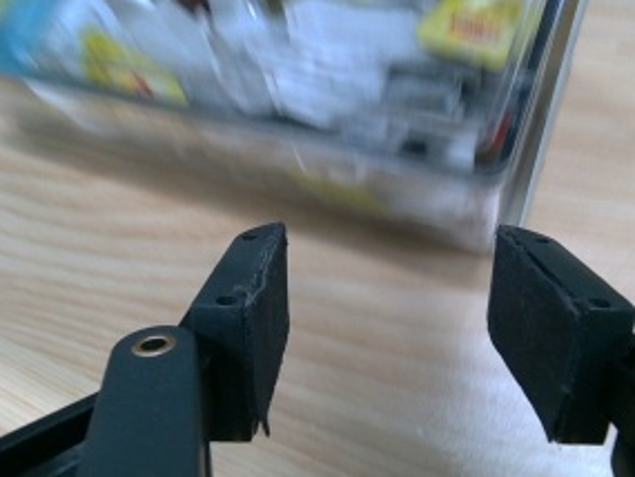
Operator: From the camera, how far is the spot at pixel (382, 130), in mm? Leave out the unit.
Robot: 129
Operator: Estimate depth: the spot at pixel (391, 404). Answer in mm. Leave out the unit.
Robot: 145
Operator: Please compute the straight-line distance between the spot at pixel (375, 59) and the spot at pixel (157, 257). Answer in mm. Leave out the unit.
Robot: 116
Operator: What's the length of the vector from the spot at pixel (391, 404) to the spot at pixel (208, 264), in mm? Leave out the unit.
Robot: 88
